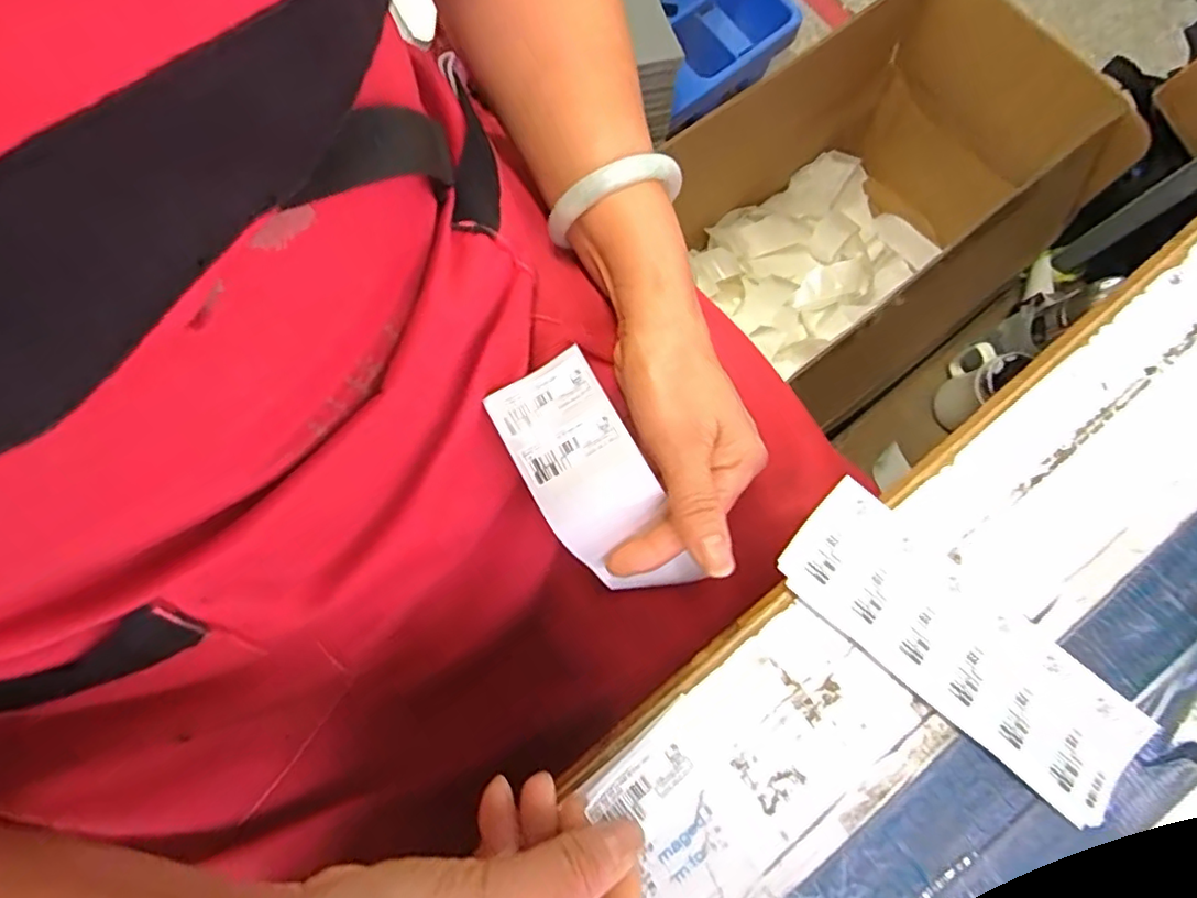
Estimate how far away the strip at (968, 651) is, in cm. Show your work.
Edges: (807, 522), (1120, 779)
Actual size ~ 17.7 cm
Apparent size = sqrt((1120 - 807)**2 + (779 - 522)**2) = 405 px
Focal length ~ 660 px
Depth = focal length * actual size / apparent size = 660 * 17.7 / 405 = 28.8 cm
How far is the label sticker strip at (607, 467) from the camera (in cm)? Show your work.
Edges: (529, 374), (656, 587)
Actual size ~ 11.6 cm
Apparent size = sqrt((656 - 529)**2 + (587 - 374)**2) = 248 px
Depth = focal length * actual size / apparent size = 660 * 11.6 / 248 = 30.9 cm
